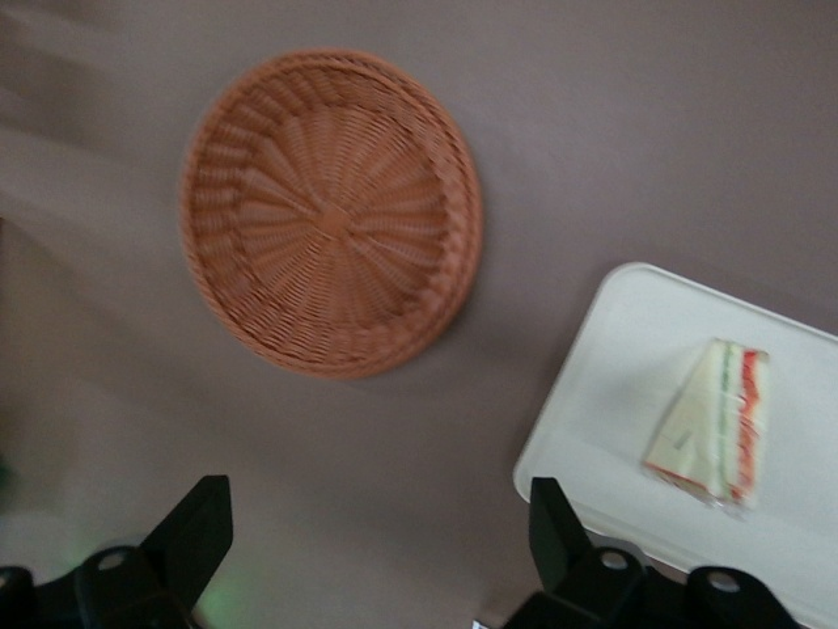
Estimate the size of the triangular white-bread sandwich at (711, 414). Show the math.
Physical size ≈ 14.2 cm
Endpoints: (697, 496), (724, 341)
Apparent size = √((724 − 697)² + (496 − 341)²) = 157 px
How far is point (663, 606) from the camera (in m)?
0.098
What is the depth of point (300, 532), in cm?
59.8
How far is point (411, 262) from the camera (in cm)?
49.2
